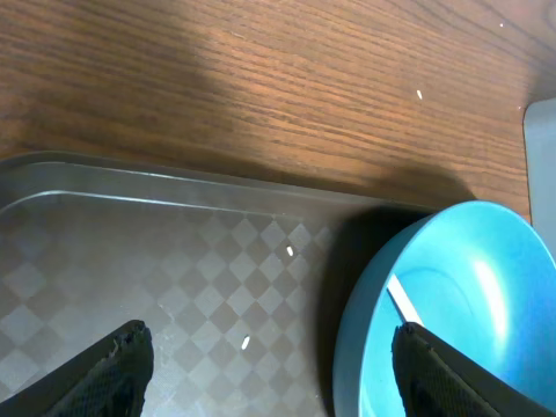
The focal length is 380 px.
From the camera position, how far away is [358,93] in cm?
25.6

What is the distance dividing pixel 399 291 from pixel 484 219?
2.80 inches

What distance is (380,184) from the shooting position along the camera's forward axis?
25.9 cm

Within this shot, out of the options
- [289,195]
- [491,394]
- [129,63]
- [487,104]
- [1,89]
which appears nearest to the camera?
[491,394]

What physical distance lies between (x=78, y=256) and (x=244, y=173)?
0.093 meters

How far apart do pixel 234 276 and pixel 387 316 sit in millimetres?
111

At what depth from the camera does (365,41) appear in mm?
263

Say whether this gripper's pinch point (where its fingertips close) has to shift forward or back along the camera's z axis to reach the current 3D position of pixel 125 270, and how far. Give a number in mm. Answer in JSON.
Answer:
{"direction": "forward", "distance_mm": 78}

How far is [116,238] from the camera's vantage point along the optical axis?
0.566ft

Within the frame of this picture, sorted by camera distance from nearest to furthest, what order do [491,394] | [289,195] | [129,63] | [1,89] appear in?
[491,394] → [1,89] → [129,63] → [289,195]

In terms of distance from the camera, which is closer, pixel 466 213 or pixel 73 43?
pixel 73 43

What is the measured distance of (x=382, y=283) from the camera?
18.5 cm

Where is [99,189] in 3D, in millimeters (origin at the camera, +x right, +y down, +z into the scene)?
(-81, -9, 168)

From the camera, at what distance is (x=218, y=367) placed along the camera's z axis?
0.191 metres

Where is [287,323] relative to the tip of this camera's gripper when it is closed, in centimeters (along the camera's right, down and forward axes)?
(0.8, 3.1, 11.8)

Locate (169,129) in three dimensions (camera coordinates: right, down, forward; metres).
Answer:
(-0.055, -0.040, 0.190)

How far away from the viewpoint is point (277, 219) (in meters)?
0.215

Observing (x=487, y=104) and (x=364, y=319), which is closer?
(x=364, y=319)

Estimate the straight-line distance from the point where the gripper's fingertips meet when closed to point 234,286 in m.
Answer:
0.106

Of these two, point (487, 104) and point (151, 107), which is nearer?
point (151, 107)

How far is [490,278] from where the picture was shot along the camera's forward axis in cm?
28.1

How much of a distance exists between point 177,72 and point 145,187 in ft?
0.211

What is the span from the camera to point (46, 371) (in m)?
0.155

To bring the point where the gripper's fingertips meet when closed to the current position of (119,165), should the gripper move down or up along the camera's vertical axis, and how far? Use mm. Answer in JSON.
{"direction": "up", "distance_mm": 54}

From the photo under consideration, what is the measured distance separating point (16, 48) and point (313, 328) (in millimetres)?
203

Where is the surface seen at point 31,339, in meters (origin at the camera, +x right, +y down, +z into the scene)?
(-0.103, 0.055, 0.153)

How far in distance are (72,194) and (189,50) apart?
0.096 metres
